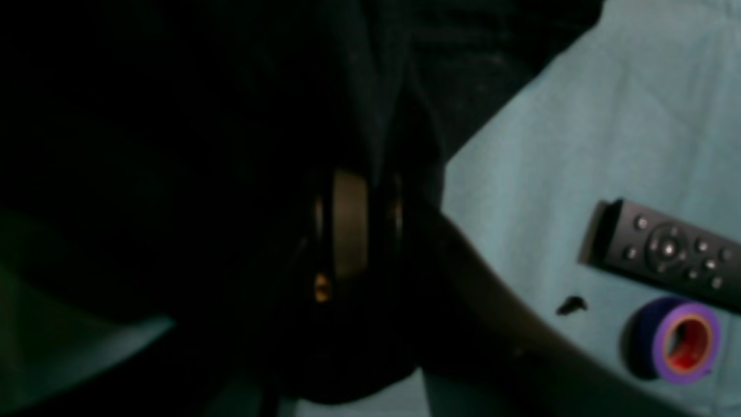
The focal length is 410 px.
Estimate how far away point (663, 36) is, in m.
0.246
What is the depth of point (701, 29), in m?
0.253
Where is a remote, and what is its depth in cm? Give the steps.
Position in the image: (655, 249)
Edges: (681, 294), (703, 229)
Apparent size = sqrt((703 - 681)^2 + (294 - 229)^2) = 69 px
Real size ≈ 4.3 cm
Depth = focal length * real size / apparent size = 410 * 4.3 / 69 = 25.6 cm
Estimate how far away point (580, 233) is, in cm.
24.4
